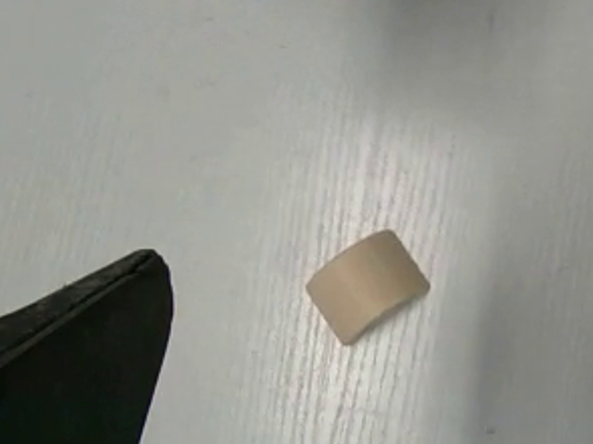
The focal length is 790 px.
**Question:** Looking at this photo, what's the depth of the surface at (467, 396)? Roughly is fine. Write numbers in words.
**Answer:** thirty-two centimetres

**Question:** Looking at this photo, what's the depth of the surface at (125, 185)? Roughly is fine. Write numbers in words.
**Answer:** thirty-seven centimetres

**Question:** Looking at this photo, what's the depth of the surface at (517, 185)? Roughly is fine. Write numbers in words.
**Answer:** thirty-two centimetres

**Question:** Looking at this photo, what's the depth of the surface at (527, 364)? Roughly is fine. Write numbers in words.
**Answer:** thirty-one centimetres

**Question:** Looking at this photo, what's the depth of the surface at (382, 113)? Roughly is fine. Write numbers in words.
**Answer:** thirty-four centimetres

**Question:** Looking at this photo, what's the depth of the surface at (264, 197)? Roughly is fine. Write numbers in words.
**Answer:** thirty-five centimetres

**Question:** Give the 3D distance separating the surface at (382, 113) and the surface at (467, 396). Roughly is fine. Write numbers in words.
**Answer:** twelve centimetres

